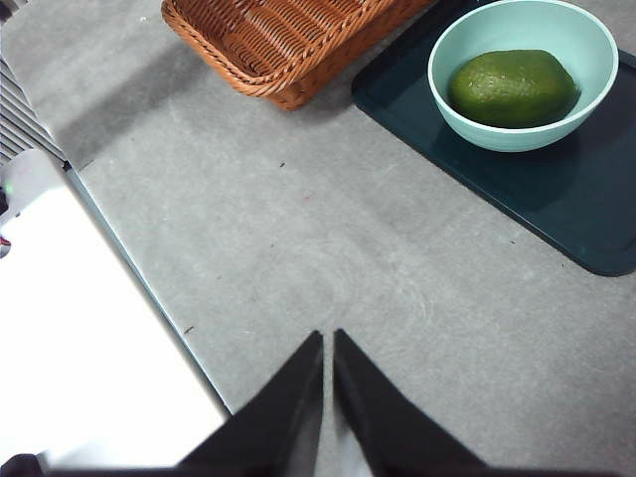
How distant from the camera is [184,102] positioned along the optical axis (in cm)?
45.6

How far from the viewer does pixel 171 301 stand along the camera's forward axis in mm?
363

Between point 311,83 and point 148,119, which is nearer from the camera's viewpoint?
point 311,83

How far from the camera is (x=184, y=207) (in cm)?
40.0

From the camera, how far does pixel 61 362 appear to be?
36.1 centimetres

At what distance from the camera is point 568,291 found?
29.3cm

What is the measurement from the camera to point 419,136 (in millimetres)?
366

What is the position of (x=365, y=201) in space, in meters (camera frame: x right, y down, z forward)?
(0.031, -0.029, 0.357)

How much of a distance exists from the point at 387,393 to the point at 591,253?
26.2cm

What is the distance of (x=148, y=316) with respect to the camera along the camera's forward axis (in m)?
0.359

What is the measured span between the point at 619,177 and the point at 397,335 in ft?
0.619

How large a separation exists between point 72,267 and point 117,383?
0.122 meters

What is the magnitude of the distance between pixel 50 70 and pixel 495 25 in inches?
19.69

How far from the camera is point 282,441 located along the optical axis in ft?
0.236

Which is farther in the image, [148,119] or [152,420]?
[148,119]

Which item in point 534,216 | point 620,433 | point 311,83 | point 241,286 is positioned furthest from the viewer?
point 311,83

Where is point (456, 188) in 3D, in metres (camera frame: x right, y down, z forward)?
(0.100, -0.037, 0.343)

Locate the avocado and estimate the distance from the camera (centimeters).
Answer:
[514,88], 30.6 centimeters
